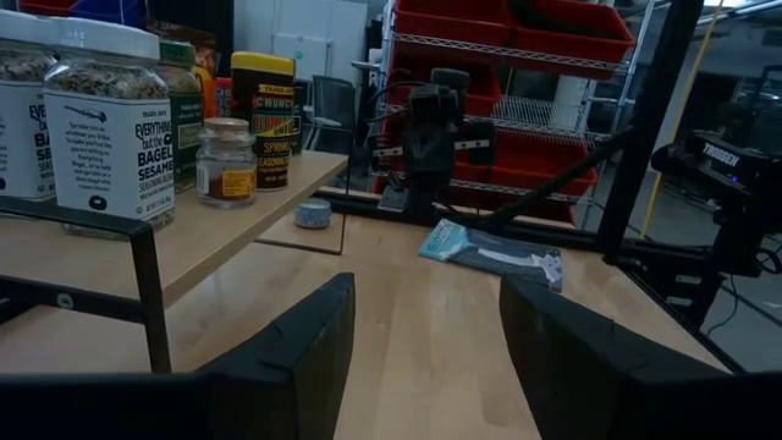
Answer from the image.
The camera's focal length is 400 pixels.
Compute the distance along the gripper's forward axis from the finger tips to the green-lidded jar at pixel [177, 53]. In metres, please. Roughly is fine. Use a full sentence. Depth-wise, along the approach, the green-lidded jar at pixel [177, 53] lies in front of the fingers by 0.20 m.
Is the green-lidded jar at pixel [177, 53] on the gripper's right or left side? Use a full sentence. Relative to the end effector, the green-lidded jar at pixel [177, 53] falls on the left.
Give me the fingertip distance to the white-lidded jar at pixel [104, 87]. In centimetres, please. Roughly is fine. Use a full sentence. The straight-line distance between the gripper tips and the white-lidded jar at pixel [104, 87] is 19 cm.
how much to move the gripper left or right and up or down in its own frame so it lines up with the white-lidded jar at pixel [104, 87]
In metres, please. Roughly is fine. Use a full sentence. Aligning the claw with the white-lidded jar at pixel [104, 87] in the gripper frame takes 0.15 m left and 0.05 m up.
